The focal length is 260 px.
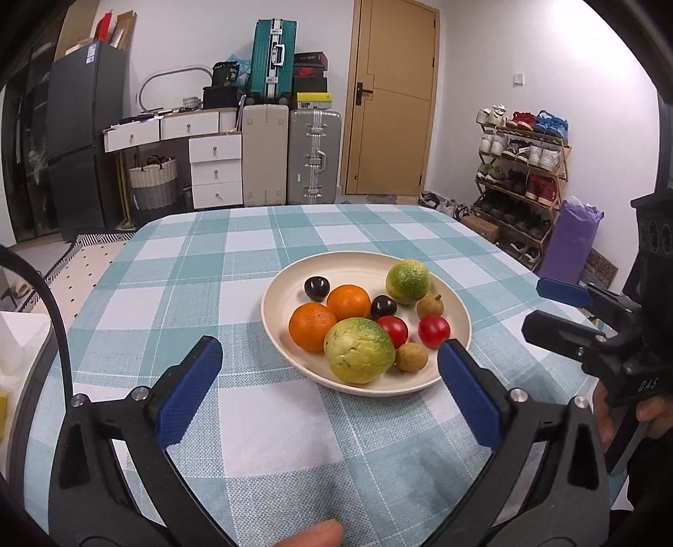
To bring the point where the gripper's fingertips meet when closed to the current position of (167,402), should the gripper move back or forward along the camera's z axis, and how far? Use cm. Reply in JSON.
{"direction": "back", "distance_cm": 7.0}

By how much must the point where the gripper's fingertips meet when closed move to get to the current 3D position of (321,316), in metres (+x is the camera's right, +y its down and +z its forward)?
(-0.008, 0.012, 0.098)

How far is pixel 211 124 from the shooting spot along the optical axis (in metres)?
1.391

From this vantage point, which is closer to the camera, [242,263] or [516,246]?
[242,263]

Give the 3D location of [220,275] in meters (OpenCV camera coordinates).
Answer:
(-0.154, 0.017, 0.342)

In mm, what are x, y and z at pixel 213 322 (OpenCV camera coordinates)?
(-130, 65, 264)

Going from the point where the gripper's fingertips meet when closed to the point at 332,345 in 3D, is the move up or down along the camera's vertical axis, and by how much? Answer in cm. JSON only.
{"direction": "down", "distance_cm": 2.9}

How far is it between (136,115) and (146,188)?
2.461 ft

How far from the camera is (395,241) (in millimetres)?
482

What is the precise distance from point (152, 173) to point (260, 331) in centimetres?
182.1

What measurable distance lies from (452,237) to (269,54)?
176.3 cm

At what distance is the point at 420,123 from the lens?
2.269m

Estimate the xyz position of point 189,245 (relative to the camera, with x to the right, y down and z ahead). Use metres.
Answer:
(-0.248, -0.033, 0.410)

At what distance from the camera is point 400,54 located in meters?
1.851

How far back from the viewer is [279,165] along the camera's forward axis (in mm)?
1679

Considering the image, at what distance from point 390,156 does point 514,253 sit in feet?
4.937

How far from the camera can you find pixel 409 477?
13.4 cm

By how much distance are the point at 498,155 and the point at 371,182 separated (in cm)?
130.2

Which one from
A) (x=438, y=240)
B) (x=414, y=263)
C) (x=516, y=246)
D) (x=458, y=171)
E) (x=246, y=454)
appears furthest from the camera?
(x=458, y=171)

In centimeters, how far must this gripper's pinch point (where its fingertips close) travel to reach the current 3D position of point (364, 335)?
6.9

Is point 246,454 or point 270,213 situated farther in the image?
point 270,213

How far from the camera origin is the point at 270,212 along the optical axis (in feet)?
1.850

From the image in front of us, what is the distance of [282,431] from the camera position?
16.7 centimetres

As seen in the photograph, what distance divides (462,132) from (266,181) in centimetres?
191.0

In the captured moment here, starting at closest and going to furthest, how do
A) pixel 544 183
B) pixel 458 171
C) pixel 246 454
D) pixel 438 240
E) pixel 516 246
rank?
pixel 246 454 < pixel 438 240 < pixel 544 183 < pixel 516 246 < pixel 458 171

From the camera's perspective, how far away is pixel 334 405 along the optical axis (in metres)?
0.193

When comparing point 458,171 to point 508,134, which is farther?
point 458,171
